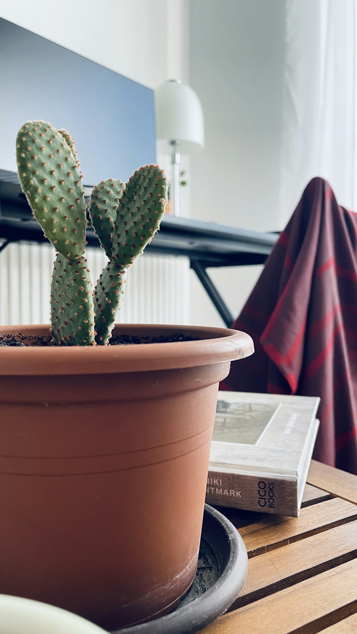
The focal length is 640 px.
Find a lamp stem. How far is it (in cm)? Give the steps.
Pixel: (175, 177)
Endpoints: (174, 141), (176, 215)
Size in the image = sqrt((176 - 174)^2 + (215 - 141)^2) = 74 px
True size: about 23.0 cm
Depth = focal length * true size / size in the image = 640 * 23.0 / 74 = 198.9 cm
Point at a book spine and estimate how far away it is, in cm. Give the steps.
Pixel: (253, 492)
Endpoints: (206, 486), (297, 499)
Size in the image = sqrt((297 - 206)^2 + (499 - 486)^2) = 92 px
True size: about 7.1 cm
Depth = focal length * true size / size in the image = 640 * 7.1 / 92 = 49.4 cm
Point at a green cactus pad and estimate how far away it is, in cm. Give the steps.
Pixel: (53, 185)
Endpoints: (32, 121), (75, 258)
Size in the image = sqrt((75 - 32)^2 + (258 - 121)^2) = 144 px
True size: about 9.5 cm
Depth = focal length * true size / size in the image = 640 * 9.5 / 144 = 42.2 cm
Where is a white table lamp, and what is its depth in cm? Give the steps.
Pixel: (178, 127)
Endpoints: (177, 79), (178, 215)
Size in the image = sqrt((178 - 177)^2 + (215 - 79)^2) = 136 px
True size: about 40.7 cm
Depth = focal length * true size / size in the image = 640 * 40.7 / 136 = 191.5 cm
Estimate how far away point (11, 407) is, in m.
0.371
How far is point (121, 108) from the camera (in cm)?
144.4
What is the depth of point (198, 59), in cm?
268.1
